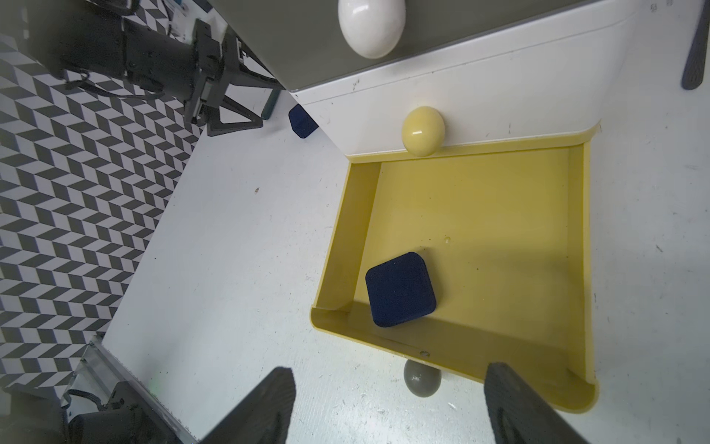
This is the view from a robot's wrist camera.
[request] Picture-wise, does getting the white knob at <371, 20> to the yellow knob at <422, 127> require moving it down or up?
[reply] down
[request] Does moving the yellow knob at <422, 127> to where the white knob at <371, 20> is mean moving it farther from the camera or closer to the camera?
[reply] closer
[request] Which way do you shift the gripper sideways to widen the gap between it and the yellow knob at <422, 127>?
[reply] left
